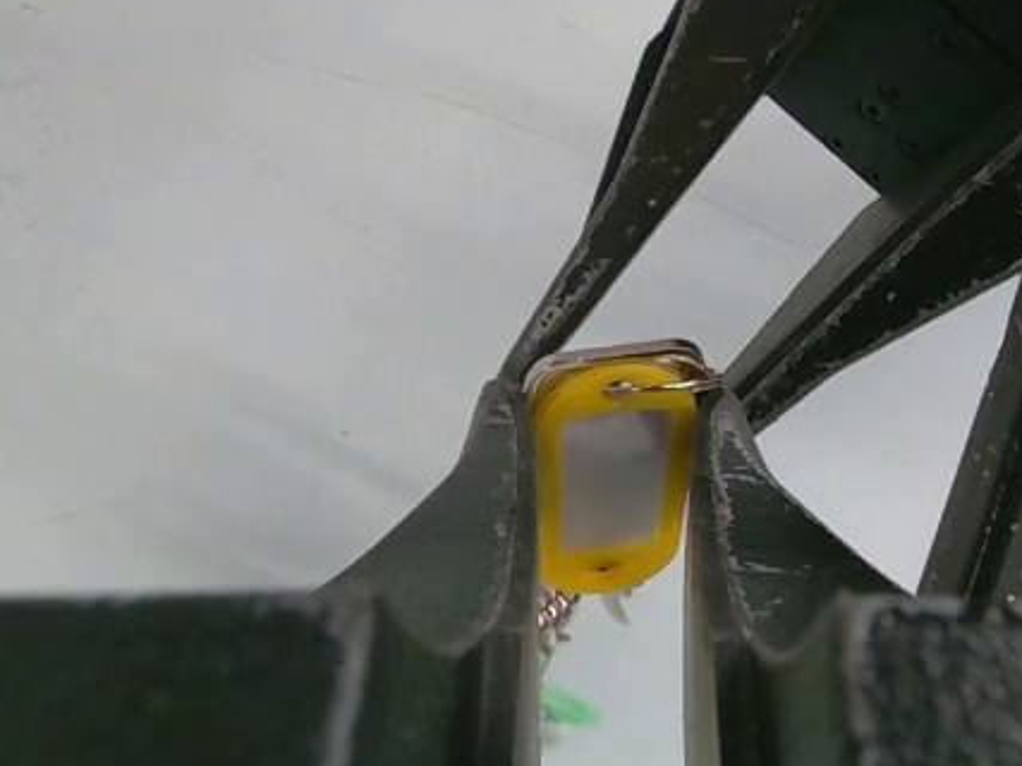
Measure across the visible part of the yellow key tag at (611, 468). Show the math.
Actual size ≈ 1.6 cm
Endpoints: (538, 474), (693, 462)
Size in the image = √((693 - 538)² + (474 - 462)²) = 155 px
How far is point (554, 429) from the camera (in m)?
0.12
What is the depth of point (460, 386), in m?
0.43
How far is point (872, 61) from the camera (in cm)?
16.8
